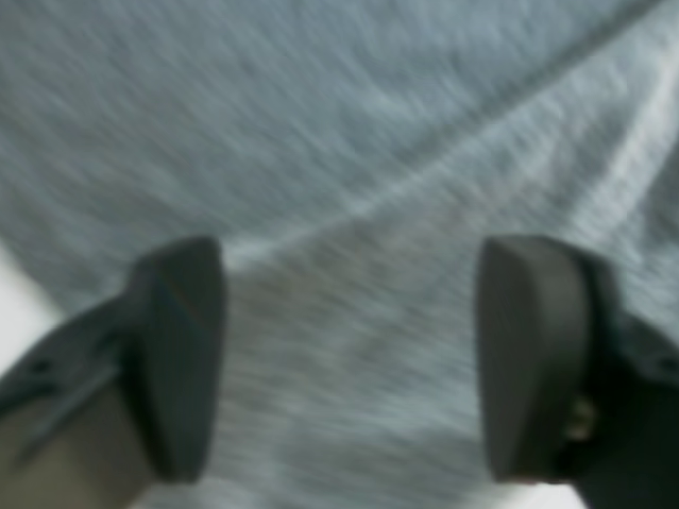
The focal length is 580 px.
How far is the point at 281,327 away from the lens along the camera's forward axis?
0.19m

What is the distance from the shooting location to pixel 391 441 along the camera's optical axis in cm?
19.1

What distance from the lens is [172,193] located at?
19.8cm

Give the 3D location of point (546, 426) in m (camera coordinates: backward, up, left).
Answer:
(-0.081, -0.025, -0.030)

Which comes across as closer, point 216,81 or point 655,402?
point 655,402

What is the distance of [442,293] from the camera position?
7.41 inches

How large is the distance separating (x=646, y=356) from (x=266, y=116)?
0.15 metres

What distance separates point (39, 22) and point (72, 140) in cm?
3.6

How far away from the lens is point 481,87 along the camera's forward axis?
0.20m

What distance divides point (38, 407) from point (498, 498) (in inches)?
6.61

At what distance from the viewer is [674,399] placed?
0.220 ft

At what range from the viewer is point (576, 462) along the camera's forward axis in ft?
0.27

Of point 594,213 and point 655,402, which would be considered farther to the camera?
point 594,213

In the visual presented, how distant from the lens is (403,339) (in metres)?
0.19

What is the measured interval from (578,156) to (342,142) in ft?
0.25

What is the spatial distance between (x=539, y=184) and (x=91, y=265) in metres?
0.15

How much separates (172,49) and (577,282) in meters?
0.16

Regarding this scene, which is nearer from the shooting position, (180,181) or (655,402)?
(655,402)

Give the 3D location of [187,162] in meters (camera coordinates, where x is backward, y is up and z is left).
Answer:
(-0.197, 0.030, 0.050)

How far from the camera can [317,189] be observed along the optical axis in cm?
19.2

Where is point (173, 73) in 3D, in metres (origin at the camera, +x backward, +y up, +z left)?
(-0.195, 0.057, 0.053)
